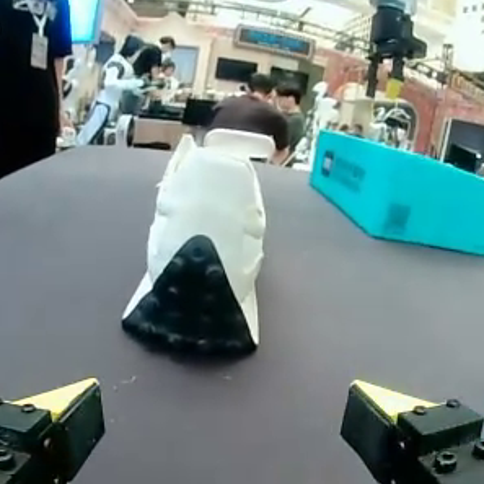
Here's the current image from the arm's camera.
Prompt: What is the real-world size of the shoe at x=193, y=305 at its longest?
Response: 12.2 centimetres

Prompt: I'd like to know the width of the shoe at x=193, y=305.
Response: 7.1 centimetres

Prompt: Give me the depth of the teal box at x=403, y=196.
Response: 47.0 centimetres

